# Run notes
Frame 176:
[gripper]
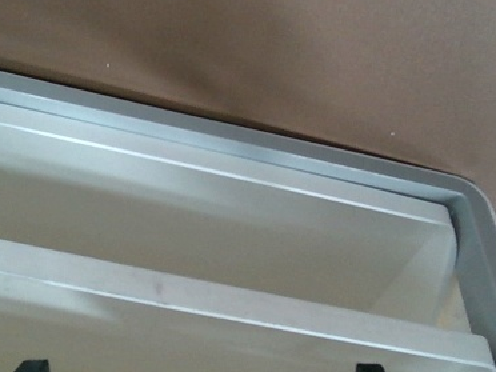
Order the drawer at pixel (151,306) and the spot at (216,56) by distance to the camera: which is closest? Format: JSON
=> {"estimate": "drawer at pixel (151,306)"}
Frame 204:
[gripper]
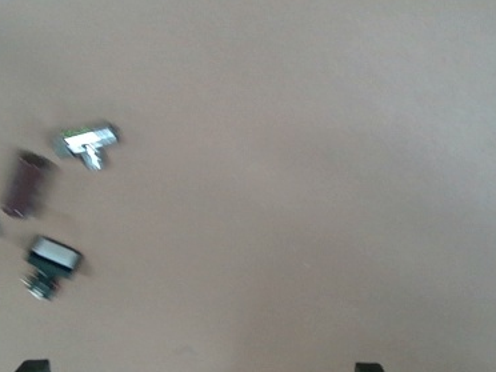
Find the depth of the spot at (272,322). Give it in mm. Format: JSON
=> {"estimate_mm": 586}
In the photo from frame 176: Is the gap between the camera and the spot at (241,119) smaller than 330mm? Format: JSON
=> {"estimate": true}
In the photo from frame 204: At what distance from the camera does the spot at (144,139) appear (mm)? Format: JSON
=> {"estimate_mm": 511}
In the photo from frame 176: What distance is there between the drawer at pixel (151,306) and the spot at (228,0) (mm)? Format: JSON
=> {"estimate_mm": 112}
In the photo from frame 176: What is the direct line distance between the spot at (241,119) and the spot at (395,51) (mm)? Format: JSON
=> {"estimate_mm": 70}
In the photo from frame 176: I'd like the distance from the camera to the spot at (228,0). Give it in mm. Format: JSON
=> {"estimate_mm": 190}
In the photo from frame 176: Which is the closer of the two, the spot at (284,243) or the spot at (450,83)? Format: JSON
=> {"estimate": "spot at (450,83)"}
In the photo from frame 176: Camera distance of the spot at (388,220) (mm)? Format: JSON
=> {"estimate_mm": 227}
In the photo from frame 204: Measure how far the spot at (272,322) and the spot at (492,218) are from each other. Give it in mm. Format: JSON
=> {"estimate_mm": 266}
